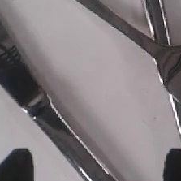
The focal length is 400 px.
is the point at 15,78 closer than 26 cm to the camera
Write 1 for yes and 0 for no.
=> 1
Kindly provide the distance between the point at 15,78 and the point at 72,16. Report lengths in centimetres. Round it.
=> 3
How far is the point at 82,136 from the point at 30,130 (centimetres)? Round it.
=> 2
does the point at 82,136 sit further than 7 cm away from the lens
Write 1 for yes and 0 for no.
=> 1
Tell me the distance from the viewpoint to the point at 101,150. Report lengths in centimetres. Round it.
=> 17
